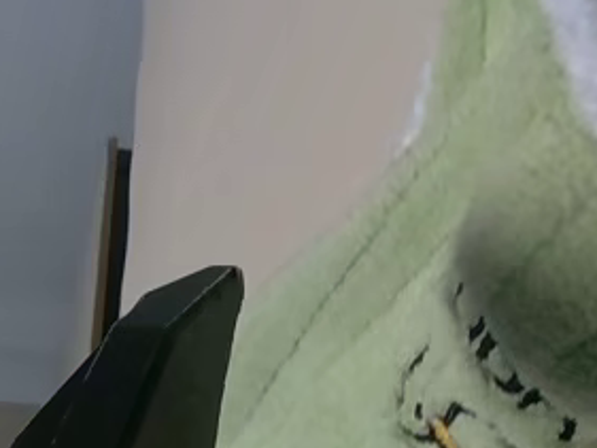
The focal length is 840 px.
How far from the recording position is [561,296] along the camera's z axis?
0.399 feet

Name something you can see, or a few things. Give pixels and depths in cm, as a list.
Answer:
- towel [549,253]: 12.2 cm

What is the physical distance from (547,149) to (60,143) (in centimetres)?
154.5

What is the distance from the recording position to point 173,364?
98 millimetres

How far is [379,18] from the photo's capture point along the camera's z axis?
29.5 centimetres

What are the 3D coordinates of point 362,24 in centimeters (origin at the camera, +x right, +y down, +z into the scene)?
(2.4, -7.4, 31.3)

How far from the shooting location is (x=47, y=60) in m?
1.44

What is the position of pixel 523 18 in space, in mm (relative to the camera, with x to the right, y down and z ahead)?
(36, -32, 130)

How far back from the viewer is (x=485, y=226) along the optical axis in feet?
0.44

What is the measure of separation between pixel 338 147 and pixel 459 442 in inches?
7.14

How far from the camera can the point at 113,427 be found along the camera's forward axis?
3.36 inches

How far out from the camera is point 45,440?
0.09 metres

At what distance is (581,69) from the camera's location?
11.1 cm

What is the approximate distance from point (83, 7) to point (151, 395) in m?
1.37
